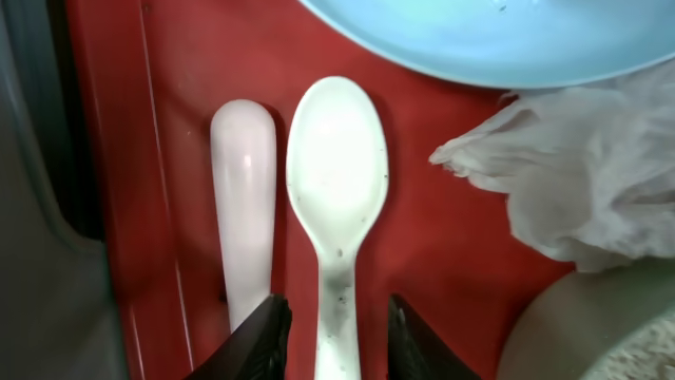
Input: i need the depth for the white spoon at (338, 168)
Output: 112 millimeters
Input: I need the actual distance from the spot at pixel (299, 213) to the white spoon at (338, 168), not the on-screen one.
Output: 20 millimeters
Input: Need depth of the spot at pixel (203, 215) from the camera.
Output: 126 millimeters
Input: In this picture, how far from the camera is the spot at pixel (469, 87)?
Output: 112 millimeters
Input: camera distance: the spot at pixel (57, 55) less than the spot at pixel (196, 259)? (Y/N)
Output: Y
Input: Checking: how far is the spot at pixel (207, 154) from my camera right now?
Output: 122 millimeters
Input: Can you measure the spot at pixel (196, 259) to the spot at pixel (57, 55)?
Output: 78 millimeters
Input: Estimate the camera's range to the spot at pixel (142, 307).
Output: 123 millimeters
